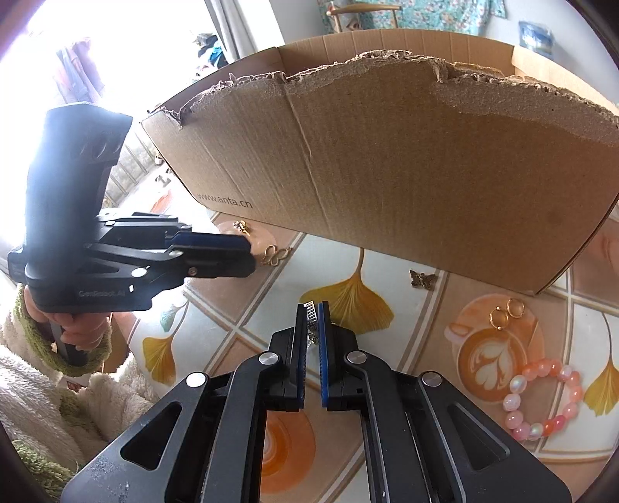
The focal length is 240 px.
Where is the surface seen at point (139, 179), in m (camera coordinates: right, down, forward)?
(-1.768, -0.744, 1.801)

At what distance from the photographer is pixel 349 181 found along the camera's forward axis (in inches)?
4.17

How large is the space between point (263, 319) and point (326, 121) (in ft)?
0.376

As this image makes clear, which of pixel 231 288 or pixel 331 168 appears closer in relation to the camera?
pixel 331 168

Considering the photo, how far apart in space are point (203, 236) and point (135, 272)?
55 millimetres

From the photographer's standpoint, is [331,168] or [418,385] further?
[331,168]

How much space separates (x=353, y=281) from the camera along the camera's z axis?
14.0 centimetres

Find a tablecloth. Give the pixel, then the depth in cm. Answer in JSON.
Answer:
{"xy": [387, 271], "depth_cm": 13.8}

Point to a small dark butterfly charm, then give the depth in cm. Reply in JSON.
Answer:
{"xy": [423, 279], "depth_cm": 12.8}

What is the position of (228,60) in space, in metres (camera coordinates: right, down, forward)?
(-0.634, -1.390, 1.194)

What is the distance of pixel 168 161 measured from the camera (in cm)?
17.4

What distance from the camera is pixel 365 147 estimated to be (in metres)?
0.085

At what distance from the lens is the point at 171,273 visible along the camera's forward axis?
4.45 inches

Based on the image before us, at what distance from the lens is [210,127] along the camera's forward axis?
0.112m

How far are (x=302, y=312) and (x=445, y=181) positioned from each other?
0.287 ft

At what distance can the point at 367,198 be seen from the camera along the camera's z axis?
111mm

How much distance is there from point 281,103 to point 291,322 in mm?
114

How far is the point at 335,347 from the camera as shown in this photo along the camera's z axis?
0.089 meters

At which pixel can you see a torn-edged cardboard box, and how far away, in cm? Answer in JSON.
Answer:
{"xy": [406, 163], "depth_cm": 8.2}

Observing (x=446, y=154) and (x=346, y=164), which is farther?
(x=346, y=164)
